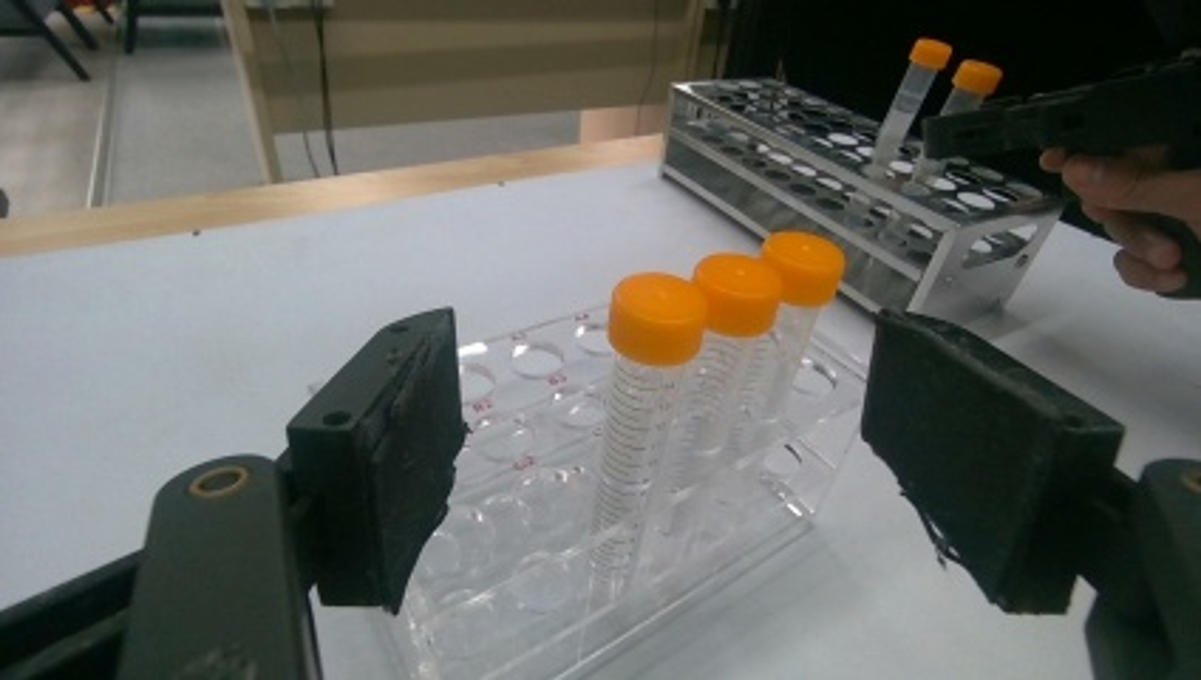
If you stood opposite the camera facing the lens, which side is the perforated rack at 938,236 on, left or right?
left
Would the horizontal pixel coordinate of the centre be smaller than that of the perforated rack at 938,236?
yes
